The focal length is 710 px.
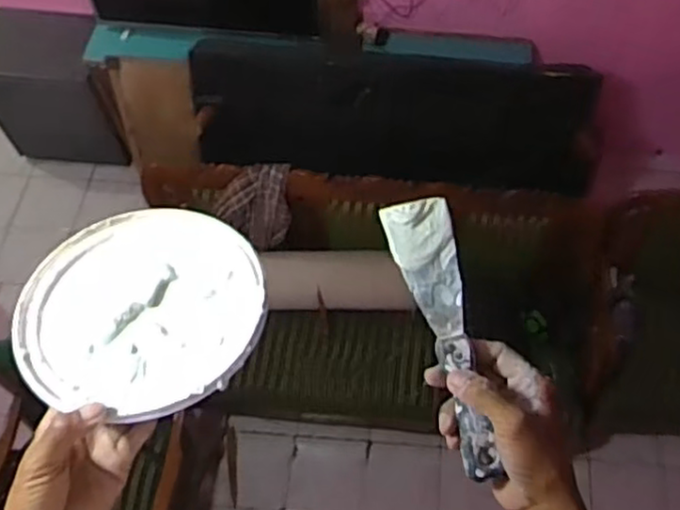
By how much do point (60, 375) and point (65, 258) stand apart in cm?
10.2

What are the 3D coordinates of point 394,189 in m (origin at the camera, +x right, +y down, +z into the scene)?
(0.209, -0.251, 2.704)

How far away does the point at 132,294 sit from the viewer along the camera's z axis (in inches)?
22.21

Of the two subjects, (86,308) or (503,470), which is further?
(86,308)

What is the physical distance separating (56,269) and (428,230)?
0.964 feet

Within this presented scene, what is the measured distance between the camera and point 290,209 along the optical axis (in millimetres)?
2805

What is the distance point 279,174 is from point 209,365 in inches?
88.99

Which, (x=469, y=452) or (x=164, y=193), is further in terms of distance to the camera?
(x=164, y=193)

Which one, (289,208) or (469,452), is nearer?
(469,452)

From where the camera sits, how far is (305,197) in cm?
276.3

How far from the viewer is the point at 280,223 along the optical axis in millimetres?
2824

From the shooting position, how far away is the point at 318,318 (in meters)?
2.87

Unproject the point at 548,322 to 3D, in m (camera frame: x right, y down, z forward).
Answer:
(0.797, 0.257, 2.646)

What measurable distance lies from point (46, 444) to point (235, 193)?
7.648ft

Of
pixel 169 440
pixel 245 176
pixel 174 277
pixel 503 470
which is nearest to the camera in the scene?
pixel 503 470

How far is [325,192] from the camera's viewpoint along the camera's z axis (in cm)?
274.1

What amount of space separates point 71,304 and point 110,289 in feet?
0.10

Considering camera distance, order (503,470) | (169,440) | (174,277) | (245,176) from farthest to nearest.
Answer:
(245,176) > (169,440) > (174,277) > (503,470)

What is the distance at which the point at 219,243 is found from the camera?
58.4 centimetres

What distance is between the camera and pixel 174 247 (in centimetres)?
58.7

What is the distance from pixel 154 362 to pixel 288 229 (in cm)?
232.1

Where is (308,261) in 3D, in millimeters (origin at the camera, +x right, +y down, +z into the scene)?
(-124, 25, 2873)

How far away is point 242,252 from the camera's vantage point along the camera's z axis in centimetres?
57.5
